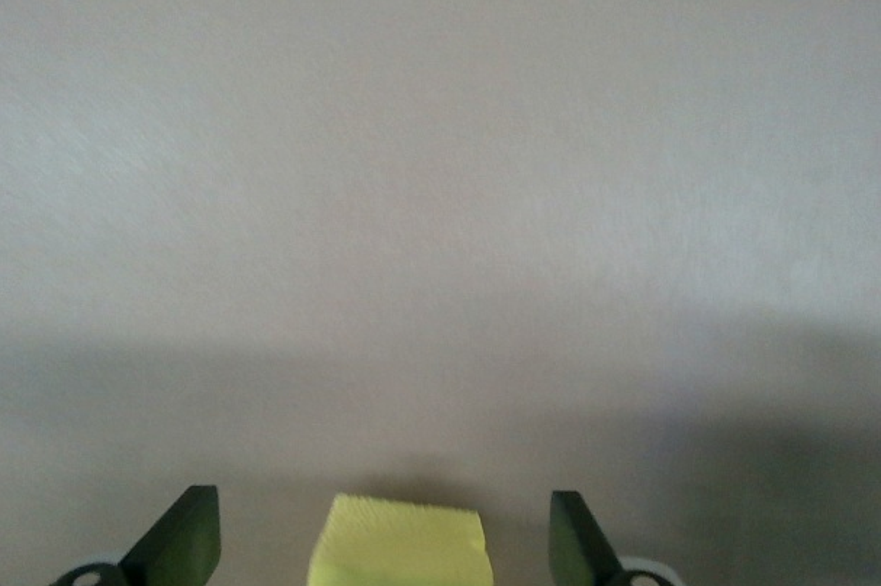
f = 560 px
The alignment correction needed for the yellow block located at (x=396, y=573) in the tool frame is 0.3 centimeters to the right and 2.1 centimeters down.
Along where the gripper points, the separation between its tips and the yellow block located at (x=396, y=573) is 0.6 centimeters.
